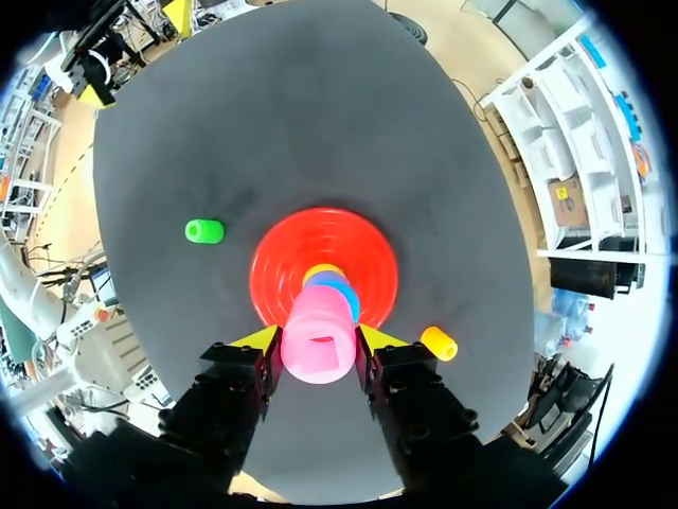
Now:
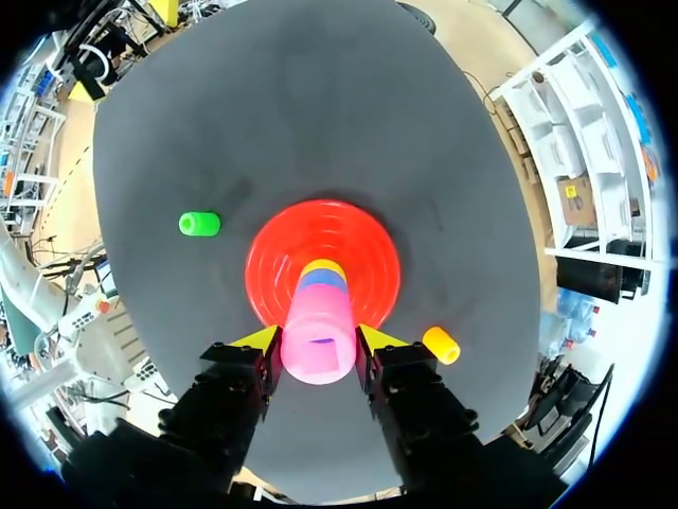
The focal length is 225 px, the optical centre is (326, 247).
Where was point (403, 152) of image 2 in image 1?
[398, 161]
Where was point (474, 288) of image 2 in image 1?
[468, 289]
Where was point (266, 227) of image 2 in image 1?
[269, 234]
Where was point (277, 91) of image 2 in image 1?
[277, 103]
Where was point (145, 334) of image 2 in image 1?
[146, 341]
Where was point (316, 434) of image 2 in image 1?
[319, 437]
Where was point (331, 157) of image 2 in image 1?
[330, 167]
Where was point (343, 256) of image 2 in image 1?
[344, 260]
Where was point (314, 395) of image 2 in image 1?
[314, 394]
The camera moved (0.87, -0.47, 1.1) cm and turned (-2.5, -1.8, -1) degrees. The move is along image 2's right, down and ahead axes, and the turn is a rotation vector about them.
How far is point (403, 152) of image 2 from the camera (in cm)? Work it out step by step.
Match in image 1: (398, 161)
Lens distortion: too large to triangulate
Depth: about 24.4 cm
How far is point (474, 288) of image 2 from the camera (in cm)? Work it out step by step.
Match in image 1: (468, 289)
Lens distortion: too large to triangulate
Depth: about 25.8 cm
